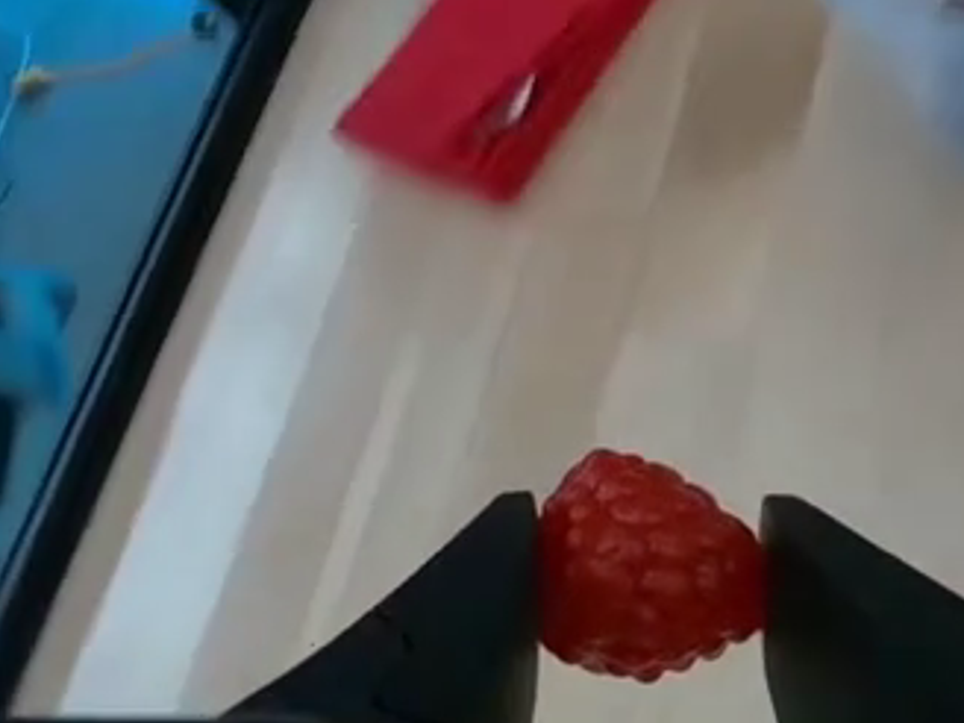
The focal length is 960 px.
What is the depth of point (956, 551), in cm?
23.0
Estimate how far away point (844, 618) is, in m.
0.078
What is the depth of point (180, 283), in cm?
44.7
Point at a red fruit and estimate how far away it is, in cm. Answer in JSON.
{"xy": [650, 562], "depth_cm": 9.5}
